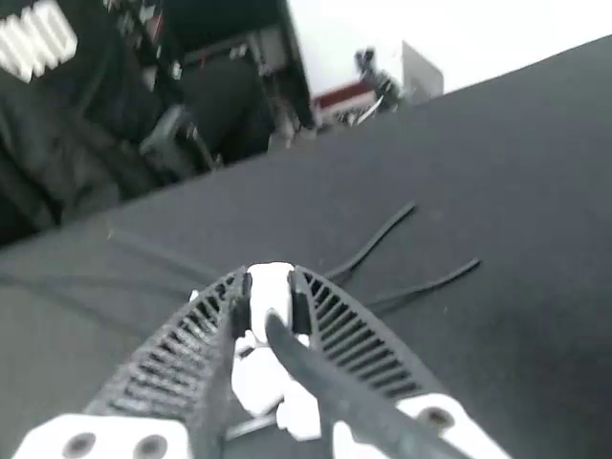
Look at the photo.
Report the depth value at the spot at pixel (230, 193). Measure in meters. No need to be exact.
=> about 0.43 meters
what is distance between the spot at pixel (230, 193) and the white plug seen at (272, 272)
Measure in meters. No need to be exact.
=> about 0.31 meters
From this vantage point, how far off is the white plug seen at (272, 272)? Measure in meters. No need to be exact.
=> about 0.13 meters
What's nearer the camera in this picture, the spot at pixel (66, 361) or the spot at pixel (205, 18)?
=> the spot at pixel (66, 361)
How far off is the spot at pixel (144, 90) from whoever took this picture? Measure in meters. No need to be exact.
=> about 0.80 meters
What's the depth to the spot at pixel (229, 222)? Measure in meters. No need to be exact.
=> about 0.40 meters
Estimate how far from the lens the spot at pixel (246, 91) is. Measure in meters. No need to be exact.
=> about 1.04 meters
